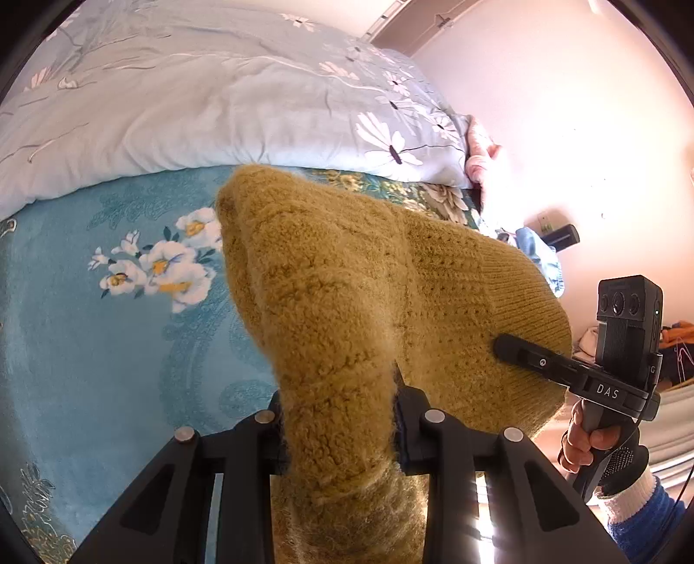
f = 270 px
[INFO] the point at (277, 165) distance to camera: 413 millimetres
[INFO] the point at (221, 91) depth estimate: 332 millimetres
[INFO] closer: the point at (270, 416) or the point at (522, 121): the point at (270, 416)
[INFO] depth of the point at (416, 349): 142 millimetres
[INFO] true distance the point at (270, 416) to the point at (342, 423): 25 millimetres
